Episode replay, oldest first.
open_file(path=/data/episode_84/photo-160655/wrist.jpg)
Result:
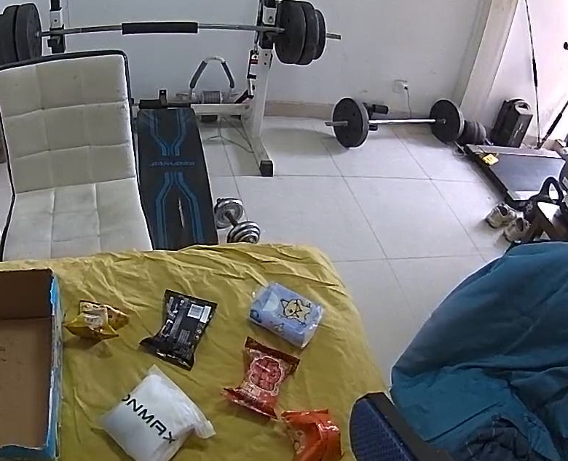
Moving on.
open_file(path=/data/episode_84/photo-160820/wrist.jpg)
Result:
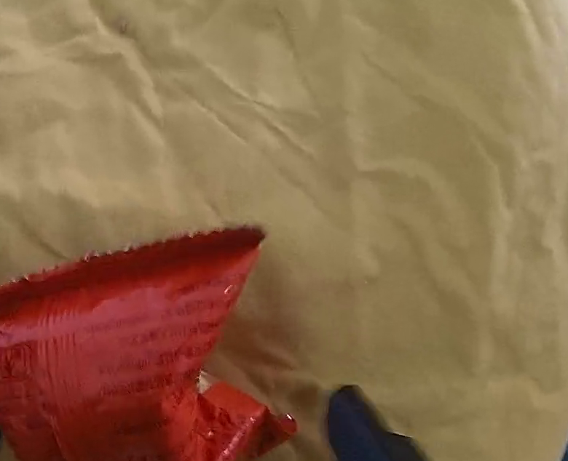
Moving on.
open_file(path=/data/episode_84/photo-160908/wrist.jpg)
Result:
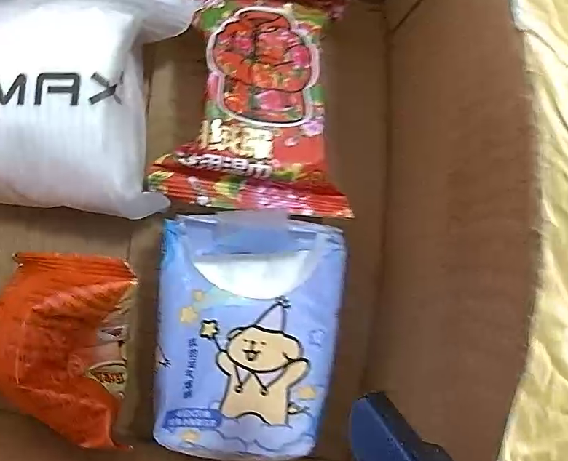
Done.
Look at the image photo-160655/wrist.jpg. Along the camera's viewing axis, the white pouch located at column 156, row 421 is 488 millimeters out.
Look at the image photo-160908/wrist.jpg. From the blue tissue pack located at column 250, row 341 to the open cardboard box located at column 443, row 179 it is 97 millimeters.
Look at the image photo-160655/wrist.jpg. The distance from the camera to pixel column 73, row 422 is 500 millimeters.
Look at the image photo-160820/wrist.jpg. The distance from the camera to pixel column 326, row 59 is 142 millimeters.
